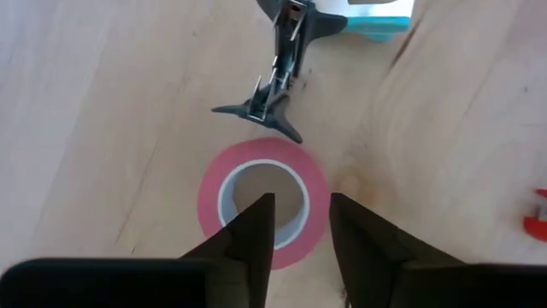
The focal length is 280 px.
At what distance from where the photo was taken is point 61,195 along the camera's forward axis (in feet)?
0.515

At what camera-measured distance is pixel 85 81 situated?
15.1 centimetres

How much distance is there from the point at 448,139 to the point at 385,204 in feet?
0.157

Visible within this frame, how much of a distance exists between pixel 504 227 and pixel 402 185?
0.060 meters

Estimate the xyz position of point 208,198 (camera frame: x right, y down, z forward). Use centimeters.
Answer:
(-3.1, 1.9, 12.9)

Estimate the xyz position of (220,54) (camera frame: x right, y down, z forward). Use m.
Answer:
(-0.030, -0.055, 0.147)

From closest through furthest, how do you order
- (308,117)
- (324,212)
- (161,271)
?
1. (161,271)
2. (324,212)
3. (308,117)

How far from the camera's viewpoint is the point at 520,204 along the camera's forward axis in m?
0.147

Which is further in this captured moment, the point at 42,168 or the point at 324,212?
the point at 42,168

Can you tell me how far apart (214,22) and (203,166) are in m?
0.077

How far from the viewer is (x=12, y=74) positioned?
152 mm

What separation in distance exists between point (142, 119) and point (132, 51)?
37 mm

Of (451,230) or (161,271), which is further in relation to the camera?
(451,230)

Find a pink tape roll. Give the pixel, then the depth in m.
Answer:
[316, 190], 0.126 m

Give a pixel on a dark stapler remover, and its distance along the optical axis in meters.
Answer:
[273,94], 0.104 meters

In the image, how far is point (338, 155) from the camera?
0.488 ft

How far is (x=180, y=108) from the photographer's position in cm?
15.0

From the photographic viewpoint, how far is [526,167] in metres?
0.145

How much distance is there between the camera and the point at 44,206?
15.8 cm
